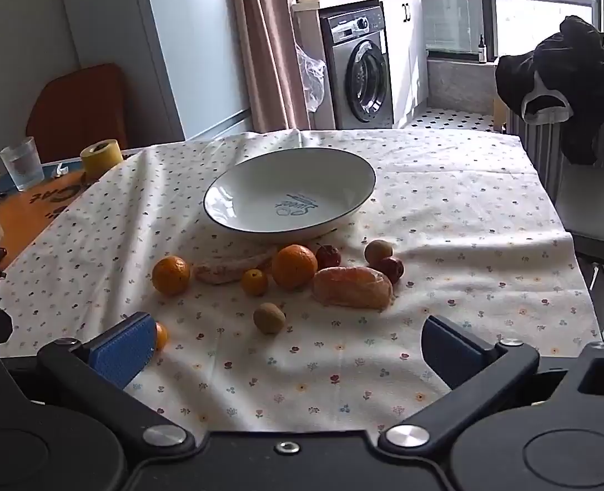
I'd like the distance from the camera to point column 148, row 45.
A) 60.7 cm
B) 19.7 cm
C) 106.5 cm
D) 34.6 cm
C) 106.5 cm

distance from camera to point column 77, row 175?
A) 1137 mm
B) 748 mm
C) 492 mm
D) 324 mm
B) 748 mm

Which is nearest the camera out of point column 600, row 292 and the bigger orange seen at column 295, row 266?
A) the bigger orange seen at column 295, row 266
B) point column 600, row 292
A) the bigger orange seen at column 295, row 266

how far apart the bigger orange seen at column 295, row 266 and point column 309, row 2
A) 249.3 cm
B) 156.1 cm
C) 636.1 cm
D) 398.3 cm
B) 156.1 cm

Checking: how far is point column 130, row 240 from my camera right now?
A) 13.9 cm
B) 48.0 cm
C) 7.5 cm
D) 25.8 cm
B) 48.0 cm

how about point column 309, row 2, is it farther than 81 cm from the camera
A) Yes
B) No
A) Yes

